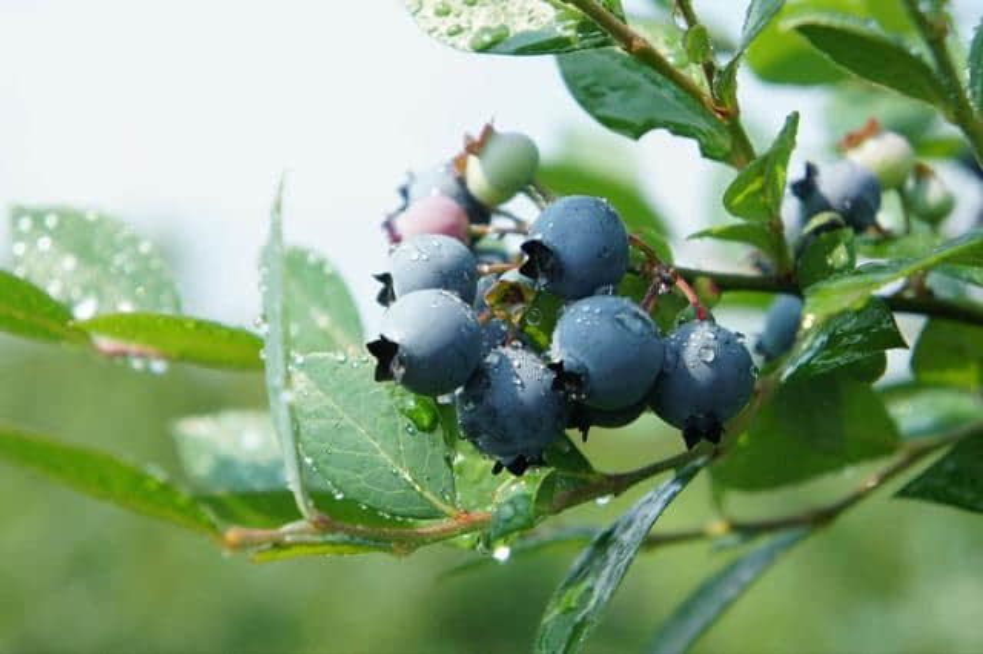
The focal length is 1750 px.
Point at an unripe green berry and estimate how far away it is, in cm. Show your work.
Position in the image: (501, 168)
Opposite edges: (472, 194), (530, 138)
Size in the image = sqrt((530 - 472)**2 + (194 - 138)**2) = 81 px
Real size ~ 1.2 cm
Depth = focal length * real size / size in the image = 1750 * 1.2 / 81 = 25.9 cm
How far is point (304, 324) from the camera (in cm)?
29.0
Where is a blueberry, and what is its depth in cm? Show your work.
Position in the image: (512, 409)
Opposite edges: (503, 347), (521, 473)
Size in the image = sqrt((521 - 503)**2 + (473 - 347)**2) = 127 px
Real size ~ 1.6 cm
Depth = focal length * real size / size in the image = 1750 * 1.6 / 127 = 22.0 cm
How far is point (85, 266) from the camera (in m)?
0.292
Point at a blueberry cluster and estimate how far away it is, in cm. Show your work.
Position in the image: (582, 336)
Opposite edges: (386, 226), (721, 429)
Size in the image = sqrt((721 - 386)**2 + (429 - 226)**2) = 392 px
Real size ~ 5.0 cm
Depth = focal length * real size / size in the image = 1750 * 5.0 / 392 = 22.3 cm
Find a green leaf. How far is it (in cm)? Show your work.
Position in the image: (281, 349)
Opposite edges: (281, 180), (303, 511)
Size in the image = sqrt((303 - 281)**2 + (511 - 180)**2) = 332 px
Real size ~ 3.9 cm
Depth = focal length * real size / size in the image = 1750 * 3.9 / 332 = 20.6 cm
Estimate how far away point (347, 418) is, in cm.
23.1
